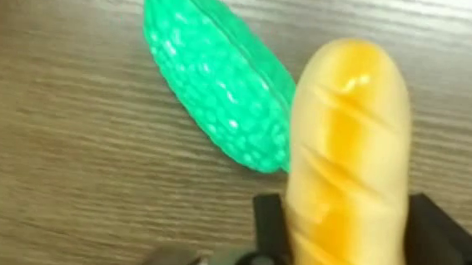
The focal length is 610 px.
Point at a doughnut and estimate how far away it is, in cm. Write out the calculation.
Position in the image: (350, 203)
Endpoints: (284, 200), (408, 204)
Span in the image = √((408 - 284)² + (204 - 200)²) = 124 px
Actual span ≈ 3.1 cm
Distance from the camera = focal length × actual span / span in the image = 610 × 3.1 / 124 = 15.2 cm
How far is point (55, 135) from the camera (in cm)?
28.4
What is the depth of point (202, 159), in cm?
28.0
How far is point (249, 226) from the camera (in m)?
0.28
